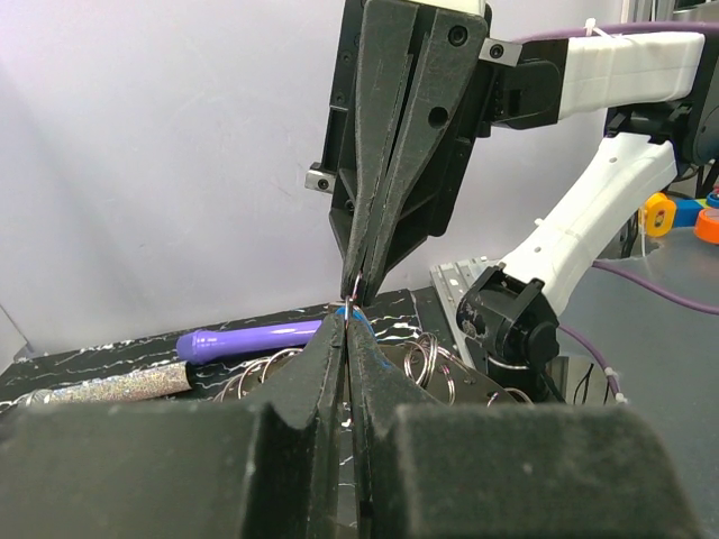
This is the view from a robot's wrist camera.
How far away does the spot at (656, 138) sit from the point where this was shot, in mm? 417 mm
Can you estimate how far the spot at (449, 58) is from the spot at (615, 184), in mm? 319 mm
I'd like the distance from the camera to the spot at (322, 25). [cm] 54 cm
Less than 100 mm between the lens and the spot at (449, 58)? no
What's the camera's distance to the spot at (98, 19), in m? 0.53 m
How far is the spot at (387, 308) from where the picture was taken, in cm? 68 cm
